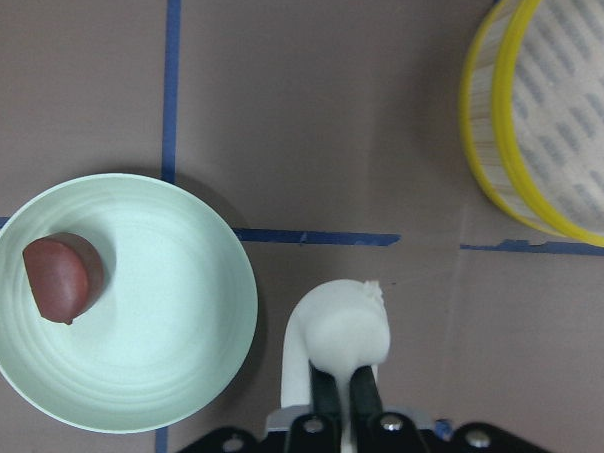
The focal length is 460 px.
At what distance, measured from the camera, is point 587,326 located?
409 mm

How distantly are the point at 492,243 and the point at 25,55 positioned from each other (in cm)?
38.9

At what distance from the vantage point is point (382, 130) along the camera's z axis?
1.196ft

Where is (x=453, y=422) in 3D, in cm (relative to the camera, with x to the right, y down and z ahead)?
(13.4, 17.4, 41.3)

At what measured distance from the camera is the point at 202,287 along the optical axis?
367mm

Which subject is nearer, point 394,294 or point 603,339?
point 394,294

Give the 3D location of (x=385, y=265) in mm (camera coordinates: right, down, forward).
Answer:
(69, 32, 383)

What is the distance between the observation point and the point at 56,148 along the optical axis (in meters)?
0.346

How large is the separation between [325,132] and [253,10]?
0.341ft

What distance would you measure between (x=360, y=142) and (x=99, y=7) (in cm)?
21.5

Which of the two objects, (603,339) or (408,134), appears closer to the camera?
(408,134)

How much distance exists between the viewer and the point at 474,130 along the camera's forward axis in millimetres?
350

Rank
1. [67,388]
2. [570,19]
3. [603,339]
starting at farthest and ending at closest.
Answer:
[603,339] > [67,388] > [570,19]

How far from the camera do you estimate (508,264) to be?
393mm

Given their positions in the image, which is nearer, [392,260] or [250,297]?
[250,297]

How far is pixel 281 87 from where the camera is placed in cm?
35.3

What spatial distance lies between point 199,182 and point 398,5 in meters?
0.203

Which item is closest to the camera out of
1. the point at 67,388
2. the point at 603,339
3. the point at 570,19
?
the point at 570,19

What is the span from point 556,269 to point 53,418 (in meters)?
0.439

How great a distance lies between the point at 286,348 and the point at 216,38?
24.9 centimetres

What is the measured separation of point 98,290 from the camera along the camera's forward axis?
34.8cm

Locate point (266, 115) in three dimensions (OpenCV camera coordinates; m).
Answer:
(-0.027, -0.085, 0.355)

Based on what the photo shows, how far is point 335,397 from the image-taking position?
0.132 m
